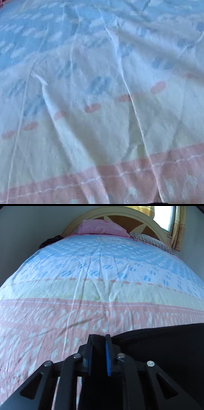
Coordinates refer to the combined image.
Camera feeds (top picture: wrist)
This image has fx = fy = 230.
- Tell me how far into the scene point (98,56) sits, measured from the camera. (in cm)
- 27.6 centimeters or so.
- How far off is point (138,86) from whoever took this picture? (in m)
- Point (138,86) sits about 0.211 meters away.
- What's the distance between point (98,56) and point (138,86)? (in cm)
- roughly 8.6 centimeters
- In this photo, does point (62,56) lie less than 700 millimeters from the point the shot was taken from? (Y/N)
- Y
